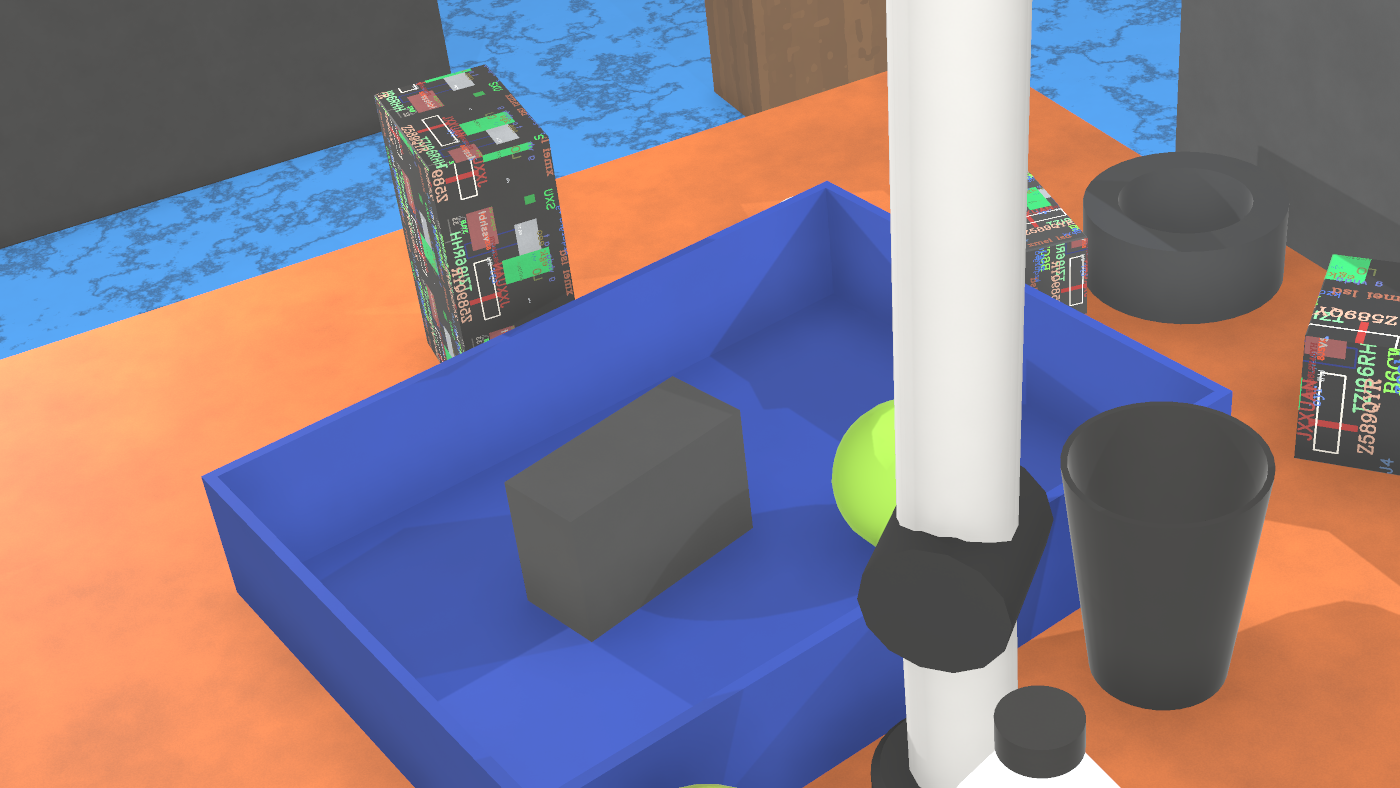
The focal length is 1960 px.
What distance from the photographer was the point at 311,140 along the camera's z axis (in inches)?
127.02

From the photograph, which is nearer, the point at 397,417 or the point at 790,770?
the point at 790,770

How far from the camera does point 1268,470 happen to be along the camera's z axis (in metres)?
0.819

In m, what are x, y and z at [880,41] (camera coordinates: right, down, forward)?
(0.290, -0.566, 3.154)

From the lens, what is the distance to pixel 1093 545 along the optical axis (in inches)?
32.50

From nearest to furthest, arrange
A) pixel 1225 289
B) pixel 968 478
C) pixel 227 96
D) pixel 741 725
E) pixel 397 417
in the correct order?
1. pixel 968 478
2. pixel 741 725
3. pixel 397 417
4. pixel 1225 289
5. pixel 227 96

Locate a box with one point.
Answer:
[474, 207]

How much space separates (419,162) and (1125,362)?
37.5 centimetres

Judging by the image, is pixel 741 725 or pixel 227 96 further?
pixel 227 96

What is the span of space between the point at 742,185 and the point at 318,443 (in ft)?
1.359

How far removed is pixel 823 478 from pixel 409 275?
0.353 meters

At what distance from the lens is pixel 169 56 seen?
3.049m

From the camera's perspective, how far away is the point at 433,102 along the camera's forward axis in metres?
1.068

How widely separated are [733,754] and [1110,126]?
2.378m

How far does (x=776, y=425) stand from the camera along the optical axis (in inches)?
42.13

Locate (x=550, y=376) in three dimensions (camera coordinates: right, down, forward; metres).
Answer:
(-0.081, -0.009, 1.065)

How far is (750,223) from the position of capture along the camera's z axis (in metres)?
1.108

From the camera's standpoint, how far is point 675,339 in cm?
111.0
